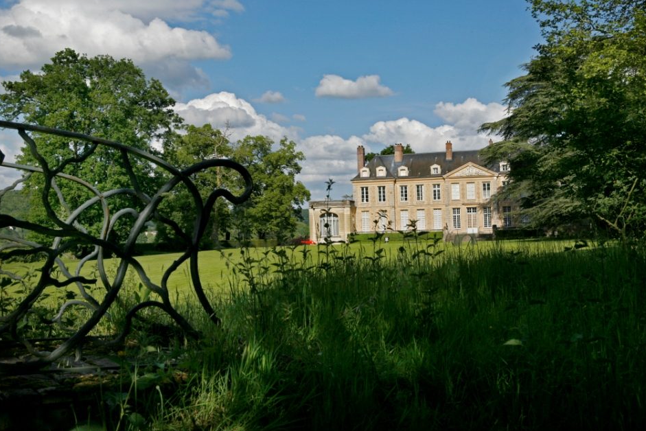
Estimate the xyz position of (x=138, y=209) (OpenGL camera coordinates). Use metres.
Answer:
(-0.94, 0.03, -2.92)

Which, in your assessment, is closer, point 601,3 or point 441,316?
point 441,316

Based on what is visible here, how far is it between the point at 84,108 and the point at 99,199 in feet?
85.5

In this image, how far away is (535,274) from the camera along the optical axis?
4590mm

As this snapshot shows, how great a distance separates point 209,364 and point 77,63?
30674mm

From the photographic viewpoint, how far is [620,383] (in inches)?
93.6

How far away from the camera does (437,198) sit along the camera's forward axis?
53.6m

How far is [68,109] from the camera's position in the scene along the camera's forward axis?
85.4 ft

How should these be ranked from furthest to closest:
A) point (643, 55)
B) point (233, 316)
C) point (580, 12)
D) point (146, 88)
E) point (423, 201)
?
point (423, 201) → point (146, 88) → point (580, 12) → point (643, 55) → point (233, 316)

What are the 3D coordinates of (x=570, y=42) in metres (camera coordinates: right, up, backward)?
(8.60, 6.01, -19.58)

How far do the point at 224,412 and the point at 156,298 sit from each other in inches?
129

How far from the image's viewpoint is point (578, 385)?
2.31 m

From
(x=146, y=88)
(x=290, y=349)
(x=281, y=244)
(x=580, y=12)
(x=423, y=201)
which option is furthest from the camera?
(x=423, y=201)

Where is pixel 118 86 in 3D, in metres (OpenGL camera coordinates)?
(-10.69, 6.77, -29.92)

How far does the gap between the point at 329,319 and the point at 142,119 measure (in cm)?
2925

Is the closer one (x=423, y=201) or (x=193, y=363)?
(x=193, y=363)

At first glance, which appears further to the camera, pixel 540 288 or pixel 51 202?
pixel 51 202

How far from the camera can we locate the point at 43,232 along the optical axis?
1.83 meters

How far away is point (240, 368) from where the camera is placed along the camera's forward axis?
2.18 m

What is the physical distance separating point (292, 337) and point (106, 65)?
30.5 m

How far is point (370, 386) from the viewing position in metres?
2.35

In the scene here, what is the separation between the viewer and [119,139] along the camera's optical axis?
2709 centimetres

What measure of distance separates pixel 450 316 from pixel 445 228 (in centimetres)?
169
